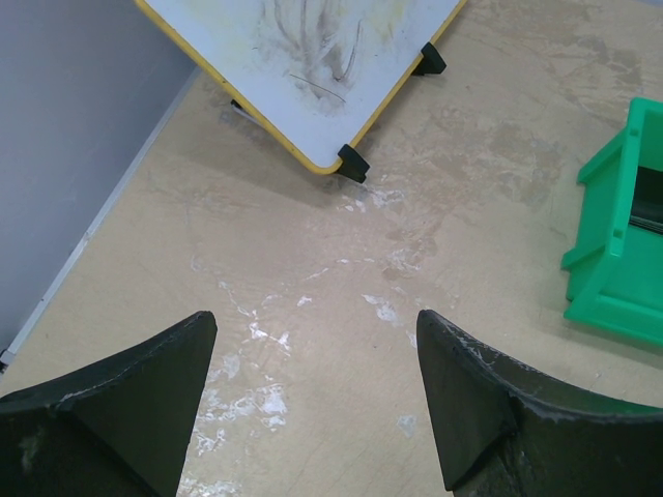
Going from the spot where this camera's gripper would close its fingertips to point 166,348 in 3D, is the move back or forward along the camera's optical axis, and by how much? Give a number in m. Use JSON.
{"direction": "back", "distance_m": 0.045}

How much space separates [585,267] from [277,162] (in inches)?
11.52

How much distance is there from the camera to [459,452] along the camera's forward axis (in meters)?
0.100

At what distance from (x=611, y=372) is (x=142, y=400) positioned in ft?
1.209

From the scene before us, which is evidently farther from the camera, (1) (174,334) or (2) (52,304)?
(2) (52,304)

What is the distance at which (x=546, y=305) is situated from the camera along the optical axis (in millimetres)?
350

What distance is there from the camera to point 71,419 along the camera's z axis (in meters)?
0.066

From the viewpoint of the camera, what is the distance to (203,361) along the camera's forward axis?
135 mm

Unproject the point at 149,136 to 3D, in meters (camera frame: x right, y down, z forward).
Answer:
(-0.207, -0.128, 0.442)

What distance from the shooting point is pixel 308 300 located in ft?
1.183

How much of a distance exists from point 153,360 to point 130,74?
1.299ft

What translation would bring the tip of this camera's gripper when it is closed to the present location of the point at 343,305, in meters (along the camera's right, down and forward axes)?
(0.014, 0.023, 0.209)

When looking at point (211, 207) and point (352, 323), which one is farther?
point (211, 207)

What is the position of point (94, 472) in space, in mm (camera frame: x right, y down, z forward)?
(-44, 40, 72)

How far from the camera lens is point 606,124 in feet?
1.325

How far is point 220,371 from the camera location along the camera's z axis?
0.345 metres

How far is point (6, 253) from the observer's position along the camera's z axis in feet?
1.141

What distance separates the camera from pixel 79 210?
40.0cm

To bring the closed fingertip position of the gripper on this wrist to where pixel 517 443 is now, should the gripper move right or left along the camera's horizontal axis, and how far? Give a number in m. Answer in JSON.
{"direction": "right", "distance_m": 0.040}

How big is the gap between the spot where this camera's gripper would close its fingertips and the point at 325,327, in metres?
0.208

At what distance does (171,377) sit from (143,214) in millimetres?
330

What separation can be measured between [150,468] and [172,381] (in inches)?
0.82

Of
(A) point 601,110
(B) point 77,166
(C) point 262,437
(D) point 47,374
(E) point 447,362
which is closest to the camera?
(E) point 447,362

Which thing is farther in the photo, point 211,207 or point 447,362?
point 211,207

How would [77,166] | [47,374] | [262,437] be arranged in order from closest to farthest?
[262,437]
[47,374]
[77,166]

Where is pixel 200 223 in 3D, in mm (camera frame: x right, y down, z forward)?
(-132, -28, 389)

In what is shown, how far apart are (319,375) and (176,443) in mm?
237
